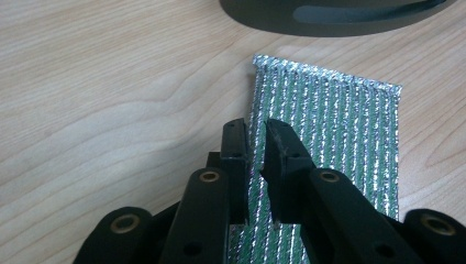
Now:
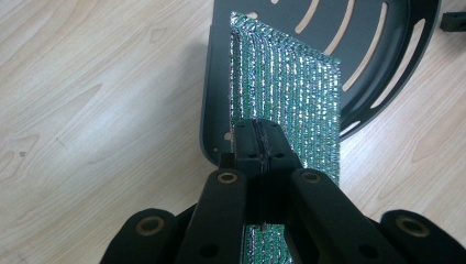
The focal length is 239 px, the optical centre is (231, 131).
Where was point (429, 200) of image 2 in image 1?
out of view
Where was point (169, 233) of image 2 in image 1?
on the gripper
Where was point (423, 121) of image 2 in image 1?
out of view
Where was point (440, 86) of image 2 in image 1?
out of view
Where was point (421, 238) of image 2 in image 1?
on the gripper
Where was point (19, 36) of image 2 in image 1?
out of view
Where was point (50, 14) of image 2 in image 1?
out of view
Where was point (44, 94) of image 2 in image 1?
out of view
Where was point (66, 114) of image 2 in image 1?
out of view
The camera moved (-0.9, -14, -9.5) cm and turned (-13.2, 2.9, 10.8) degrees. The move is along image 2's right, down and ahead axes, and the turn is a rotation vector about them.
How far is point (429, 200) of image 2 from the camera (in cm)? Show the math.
In image 1: out of view, so can't triangulate
Depth by eye ≈ 25.9 cm
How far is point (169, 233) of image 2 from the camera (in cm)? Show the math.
In image 1: it moves with the camera, so can't triangulate
Depth by eye ≈ 5.6 cm
